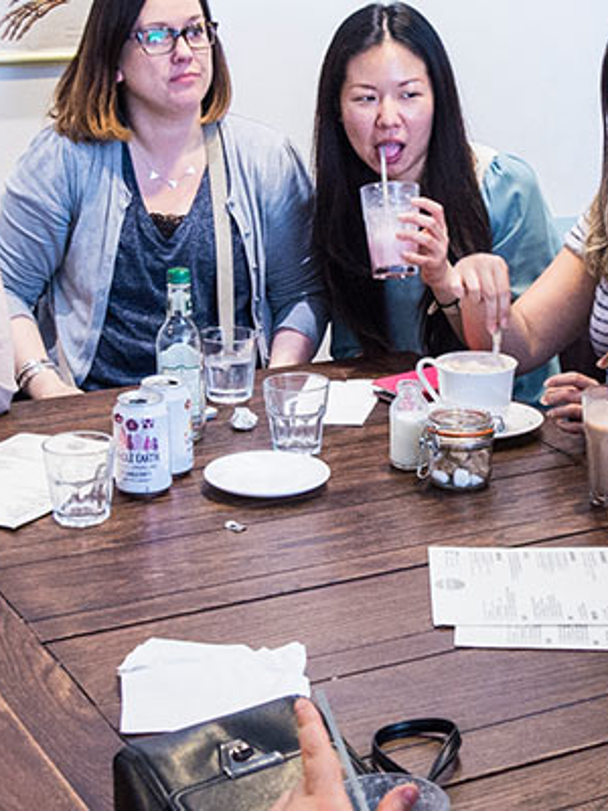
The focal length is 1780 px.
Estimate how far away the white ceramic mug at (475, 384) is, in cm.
236.7
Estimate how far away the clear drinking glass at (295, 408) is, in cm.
231.2
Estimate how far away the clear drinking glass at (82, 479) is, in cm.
206.8
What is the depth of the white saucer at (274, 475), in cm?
219.3
